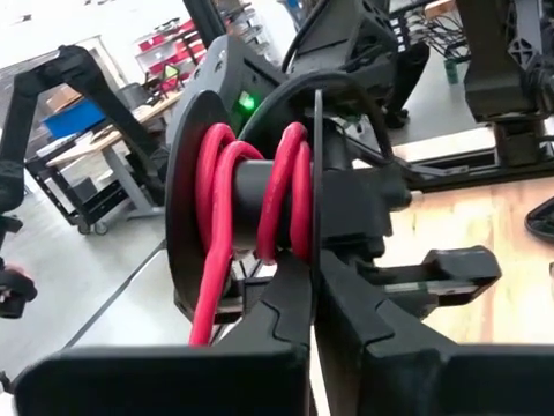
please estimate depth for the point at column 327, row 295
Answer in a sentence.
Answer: It's 0.08 m away.
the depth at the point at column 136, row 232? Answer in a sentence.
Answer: The depth is 3.11 m.
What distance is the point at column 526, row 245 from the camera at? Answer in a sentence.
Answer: Its depth is about 0.41 m.
